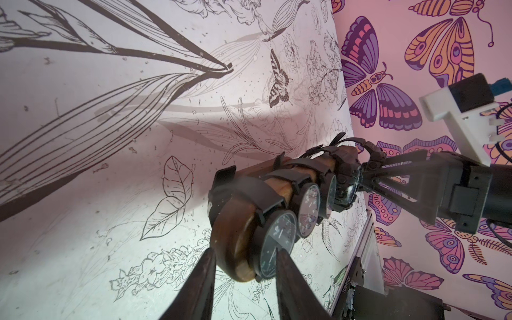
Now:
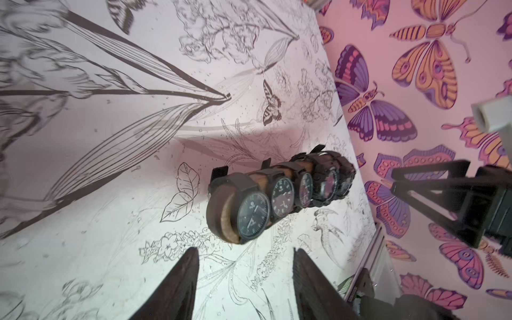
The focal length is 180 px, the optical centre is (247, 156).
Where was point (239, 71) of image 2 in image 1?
[243, 34]
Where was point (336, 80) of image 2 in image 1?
[342, 57]
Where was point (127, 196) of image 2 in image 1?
[88, 210]
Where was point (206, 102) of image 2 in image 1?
[202, 72]
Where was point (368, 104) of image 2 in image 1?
[374, 87]
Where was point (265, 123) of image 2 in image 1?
[271, 105]
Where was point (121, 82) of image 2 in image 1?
[70, 31]
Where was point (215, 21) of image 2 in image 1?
out of view
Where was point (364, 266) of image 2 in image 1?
[356, 255]
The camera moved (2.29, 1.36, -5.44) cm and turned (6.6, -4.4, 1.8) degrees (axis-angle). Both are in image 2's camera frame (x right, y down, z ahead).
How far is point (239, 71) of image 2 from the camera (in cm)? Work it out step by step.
Same point in image 1: (243, 34)
Lens distortion: small, but non-square pixels can throw off triangulation
Depth ≈ 31.0 cm
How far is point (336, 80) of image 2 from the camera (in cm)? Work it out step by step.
Same point in image 1: (342, 57)
Lens distortion: small, but non-square pixels can throw off triangulation
Depth ≈ 62.2 cm
